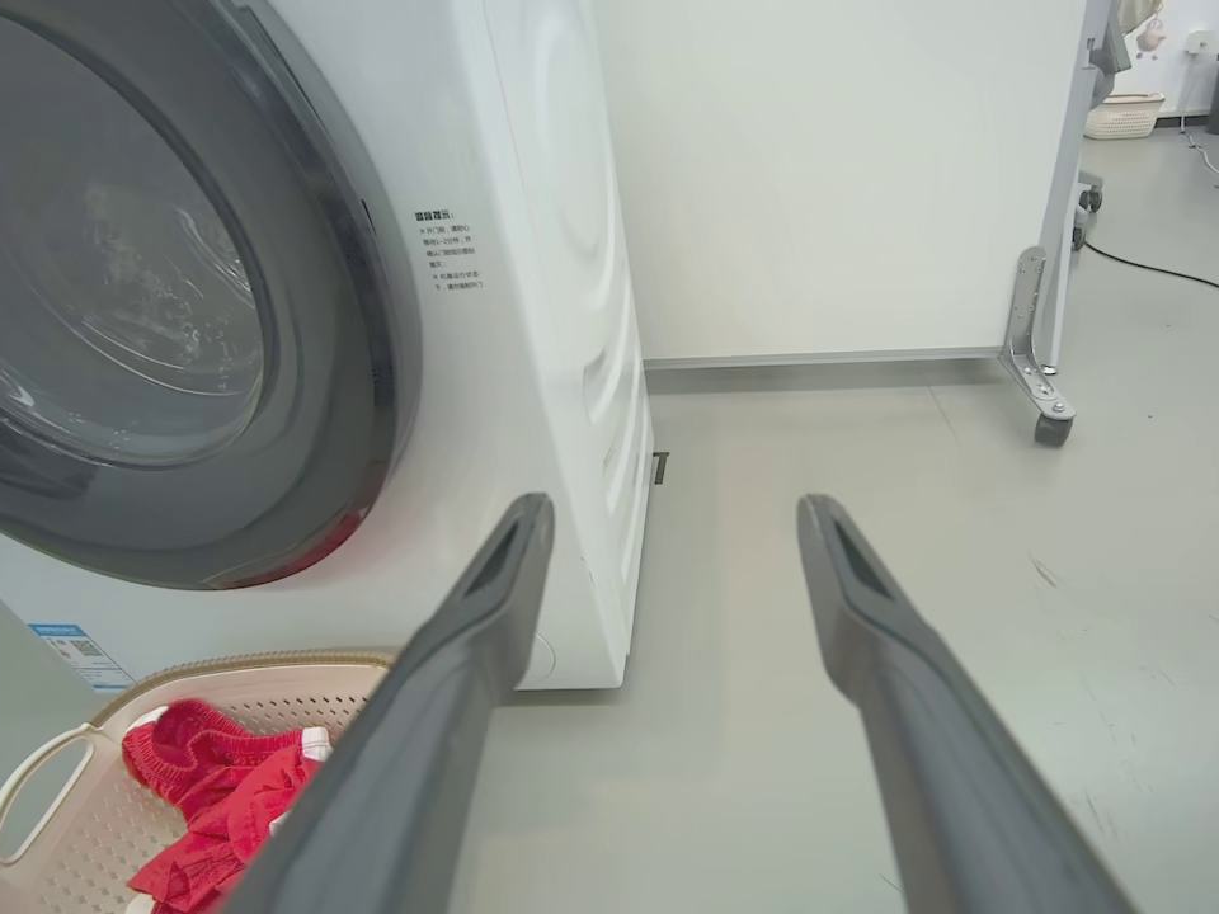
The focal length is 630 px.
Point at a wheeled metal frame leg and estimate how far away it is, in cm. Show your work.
Pixel: (1020, 359)
Opposite edges: (1017, 269), (1047, 445)
Apparent span = sqrt((1047 - 1017)^2 + (445 - 269)^2) = 179 px
Physical span ≈ 25.4 cm
Depth = focal length * physical span / apparent span = 630 * 25.4 / 179 = 89.4 cm
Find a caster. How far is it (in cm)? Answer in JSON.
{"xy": [1053, 429], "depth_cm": 83.6}
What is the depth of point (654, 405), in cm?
106.0
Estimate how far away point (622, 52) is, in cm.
77.4
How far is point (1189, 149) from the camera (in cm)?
202.5
